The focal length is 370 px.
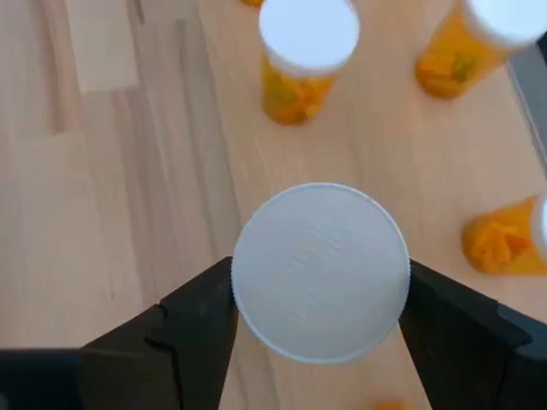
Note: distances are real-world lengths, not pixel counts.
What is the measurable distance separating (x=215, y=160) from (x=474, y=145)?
0.174m

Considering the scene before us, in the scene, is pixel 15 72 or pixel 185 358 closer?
pixel 185 358

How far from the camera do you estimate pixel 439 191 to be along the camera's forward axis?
0.745ft

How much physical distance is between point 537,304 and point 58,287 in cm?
29.7

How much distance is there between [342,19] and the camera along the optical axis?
16.8 cm

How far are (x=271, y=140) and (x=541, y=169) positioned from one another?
0.590 ft

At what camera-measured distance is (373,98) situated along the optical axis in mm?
237

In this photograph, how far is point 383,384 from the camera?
7.80 inches

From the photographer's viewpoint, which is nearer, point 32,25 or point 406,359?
point 406,359

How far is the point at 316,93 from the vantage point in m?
0.190

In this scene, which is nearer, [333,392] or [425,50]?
[333,392]

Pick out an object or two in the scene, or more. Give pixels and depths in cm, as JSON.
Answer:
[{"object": "shelf board", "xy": [402, 148], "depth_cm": 23.1}]

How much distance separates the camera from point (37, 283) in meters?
0.237

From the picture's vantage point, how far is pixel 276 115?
8.64 inches

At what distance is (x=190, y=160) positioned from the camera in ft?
0.861

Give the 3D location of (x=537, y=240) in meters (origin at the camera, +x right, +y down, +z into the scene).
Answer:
(0.118, 0.016, 0.159)

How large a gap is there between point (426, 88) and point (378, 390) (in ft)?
0.609

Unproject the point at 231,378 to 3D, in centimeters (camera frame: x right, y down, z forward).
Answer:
(-2.6, 11.0, 23.3)
